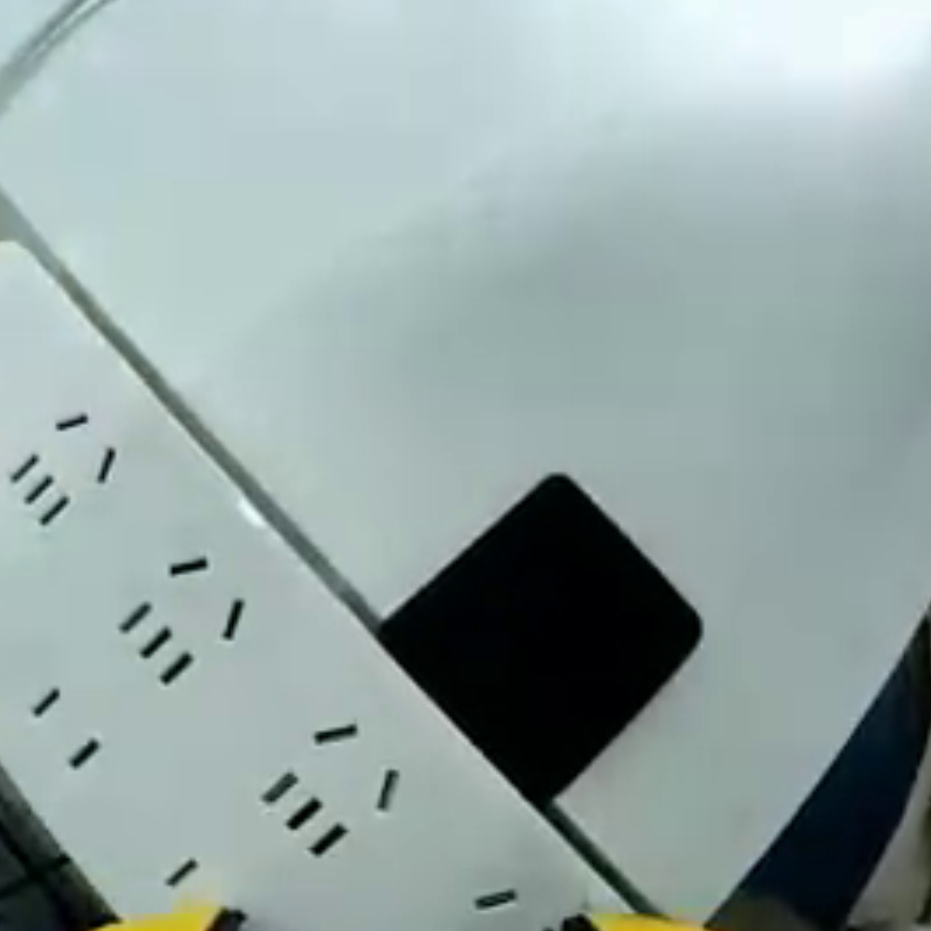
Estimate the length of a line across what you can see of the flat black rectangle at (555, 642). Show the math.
True span ≈ 5.1 cm
Edges: (462, 550), (633, 720)
Span in pixels = sqrt((633 - 462)^2 + (720 - 550)^2) = 241 px
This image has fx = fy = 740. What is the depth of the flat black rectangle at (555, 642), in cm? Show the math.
Depth = focal length * true span / span in pixels = 740 * 5.1 / 241 = 15.7 cm
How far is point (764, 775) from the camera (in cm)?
14.6
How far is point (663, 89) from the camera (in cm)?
20.4
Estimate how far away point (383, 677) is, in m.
0.132
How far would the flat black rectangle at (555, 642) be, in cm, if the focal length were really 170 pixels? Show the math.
Depth = focal length * true span / span in pixels = 170 * 5.1 / 241 = 3.6 cm
